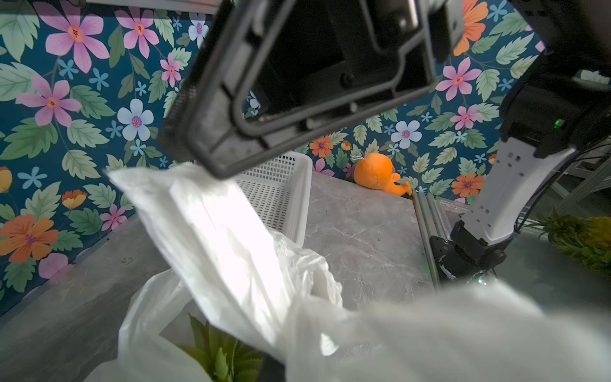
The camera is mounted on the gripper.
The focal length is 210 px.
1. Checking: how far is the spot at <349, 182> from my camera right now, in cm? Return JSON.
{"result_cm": 77.2}
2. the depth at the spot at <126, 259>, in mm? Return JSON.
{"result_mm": 437}
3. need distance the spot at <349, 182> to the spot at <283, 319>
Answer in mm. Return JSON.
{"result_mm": 723}
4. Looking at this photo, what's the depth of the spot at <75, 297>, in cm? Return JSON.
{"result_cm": 37.0}
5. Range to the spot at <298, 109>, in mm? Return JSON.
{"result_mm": 61}
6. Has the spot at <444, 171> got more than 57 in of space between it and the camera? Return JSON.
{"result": false}
